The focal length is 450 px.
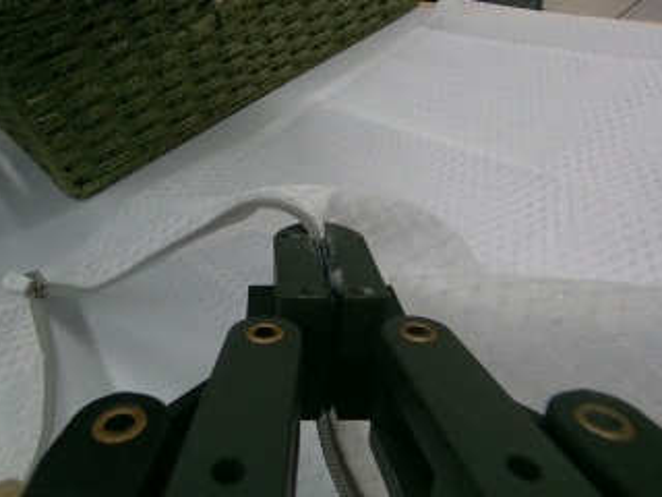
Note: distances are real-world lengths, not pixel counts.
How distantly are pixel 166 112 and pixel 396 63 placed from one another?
0.603ft

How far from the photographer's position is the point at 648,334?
171 mm

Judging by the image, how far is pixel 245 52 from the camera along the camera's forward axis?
32.4 centimetres

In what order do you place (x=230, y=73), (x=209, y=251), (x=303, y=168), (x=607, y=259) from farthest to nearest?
(x=230, y=73) > (x=303, y=168) > (x=209, y=251) > (x=607, y=259)

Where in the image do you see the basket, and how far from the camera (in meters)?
(162, 83), 0.290 meters

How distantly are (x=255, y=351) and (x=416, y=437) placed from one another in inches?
1.02

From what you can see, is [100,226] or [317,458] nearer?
[317,458]

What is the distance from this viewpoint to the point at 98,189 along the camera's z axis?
11.41 inches

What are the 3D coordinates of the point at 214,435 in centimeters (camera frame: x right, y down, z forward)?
(-1.4, 2.2, 5.2)

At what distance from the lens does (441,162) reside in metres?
0.26

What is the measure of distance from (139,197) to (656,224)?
27.4cm

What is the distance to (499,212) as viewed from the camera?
225mm

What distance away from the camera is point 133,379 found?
0.18 m

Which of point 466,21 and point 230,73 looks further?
point 466,21

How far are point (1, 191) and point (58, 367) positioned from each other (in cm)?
20.5

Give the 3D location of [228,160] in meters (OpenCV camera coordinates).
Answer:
(-0.069, -0.059, 0.298)

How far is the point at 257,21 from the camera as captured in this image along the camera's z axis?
322 millimetres

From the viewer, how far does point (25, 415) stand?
177 millimetres
